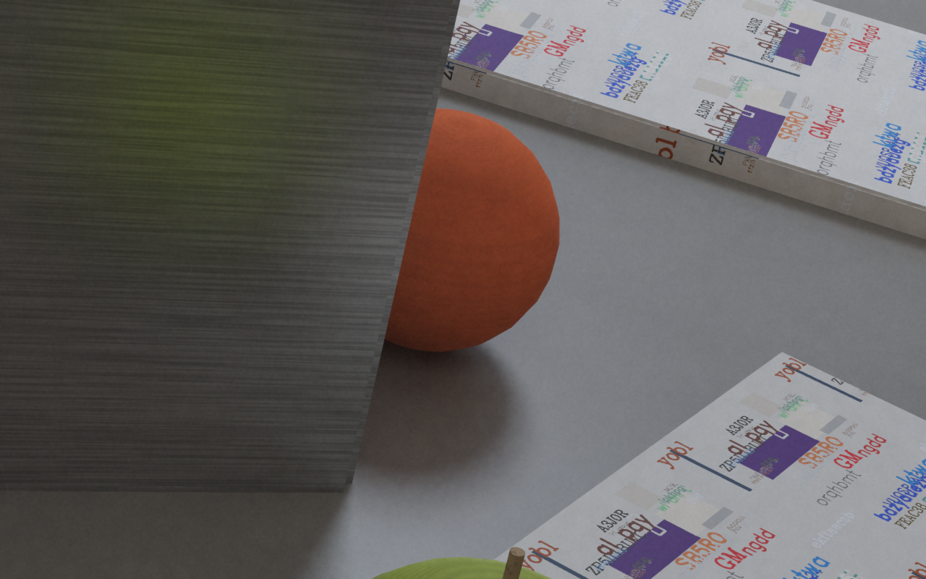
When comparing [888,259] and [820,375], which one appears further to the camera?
[888,259]

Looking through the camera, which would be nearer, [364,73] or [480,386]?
[364,73]

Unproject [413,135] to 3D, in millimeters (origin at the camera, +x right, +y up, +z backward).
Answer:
(-10, 30, -480)

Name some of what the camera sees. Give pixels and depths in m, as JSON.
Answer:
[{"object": "ball", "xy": [473, 237], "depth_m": 0.547}]

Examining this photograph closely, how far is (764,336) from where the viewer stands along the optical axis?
62.5 cm

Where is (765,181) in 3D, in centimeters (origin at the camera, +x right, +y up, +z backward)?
(8.7, 3.1, -70.7)

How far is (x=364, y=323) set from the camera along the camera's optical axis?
499 millimetres

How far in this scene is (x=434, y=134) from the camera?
555 millimetres

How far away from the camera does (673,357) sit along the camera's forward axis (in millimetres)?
605

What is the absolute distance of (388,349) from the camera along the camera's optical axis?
1.895ft

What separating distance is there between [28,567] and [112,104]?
0.091 metres

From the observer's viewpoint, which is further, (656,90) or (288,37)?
(656,90)

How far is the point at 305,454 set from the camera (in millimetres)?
511

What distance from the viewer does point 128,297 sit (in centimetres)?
47.9

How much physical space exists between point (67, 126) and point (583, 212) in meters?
0.237

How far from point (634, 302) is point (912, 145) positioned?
15.1 cm

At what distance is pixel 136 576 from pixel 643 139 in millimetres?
281

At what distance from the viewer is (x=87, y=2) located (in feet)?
1.461
